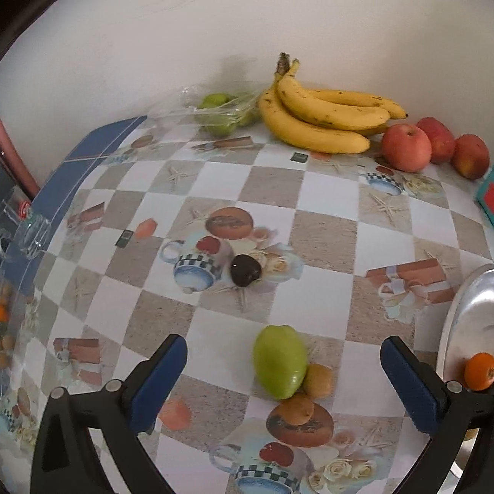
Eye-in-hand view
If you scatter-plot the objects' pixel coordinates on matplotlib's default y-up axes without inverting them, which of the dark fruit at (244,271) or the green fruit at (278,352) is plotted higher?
The green fruit
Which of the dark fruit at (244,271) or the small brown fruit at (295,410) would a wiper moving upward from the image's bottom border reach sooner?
The small brown fruit
